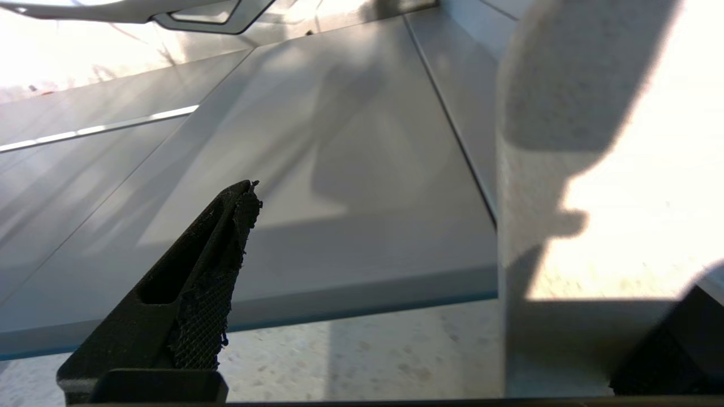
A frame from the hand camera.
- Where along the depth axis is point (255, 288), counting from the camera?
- 196 millimetres
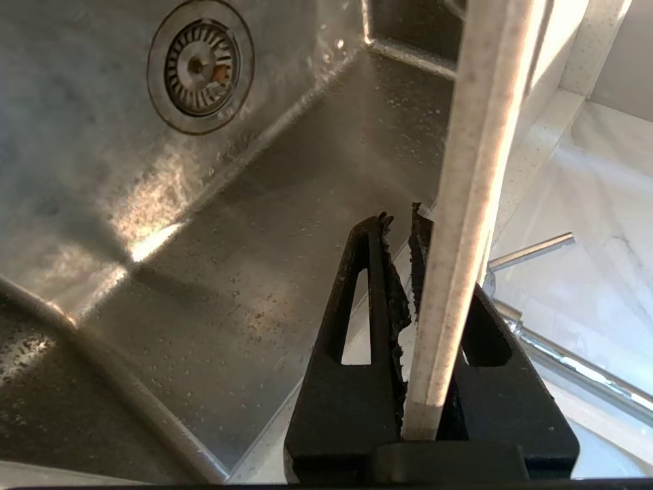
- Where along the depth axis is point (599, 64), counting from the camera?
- 557 millimetres
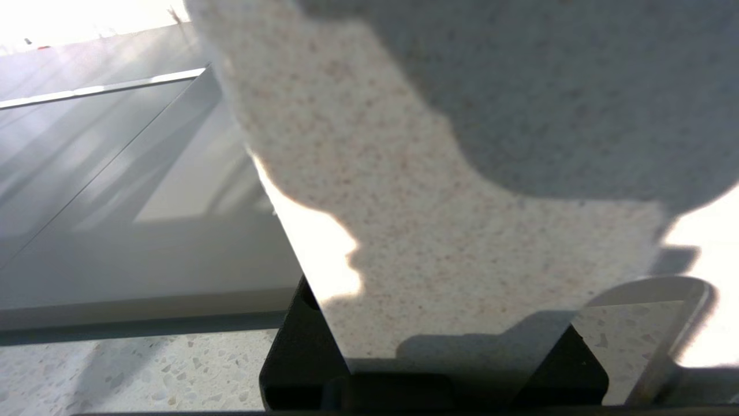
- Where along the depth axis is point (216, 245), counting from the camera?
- 207 millimetres
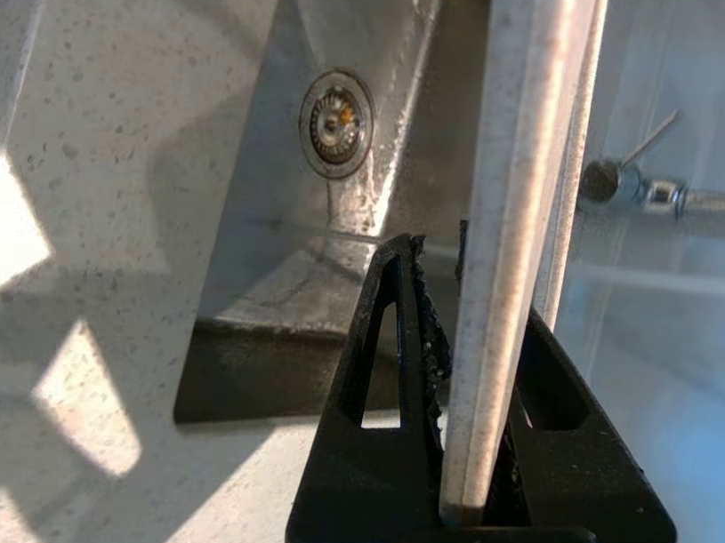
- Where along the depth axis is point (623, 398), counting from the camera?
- 641 millimetres
